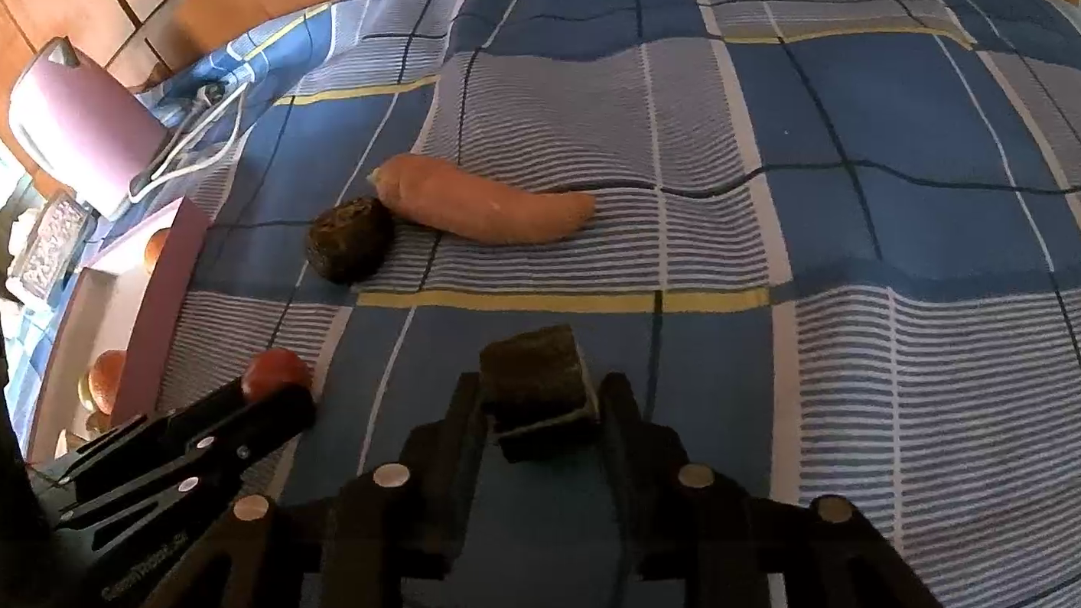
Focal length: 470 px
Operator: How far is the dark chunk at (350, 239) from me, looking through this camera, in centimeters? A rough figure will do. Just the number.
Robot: 19
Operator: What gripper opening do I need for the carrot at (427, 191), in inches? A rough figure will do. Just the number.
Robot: 1
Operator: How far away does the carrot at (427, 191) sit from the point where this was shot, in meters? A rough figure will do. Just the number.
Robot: 0.18
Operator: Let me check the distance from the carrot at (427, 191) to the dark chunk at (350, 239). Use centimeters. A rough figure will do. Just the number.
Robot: 4
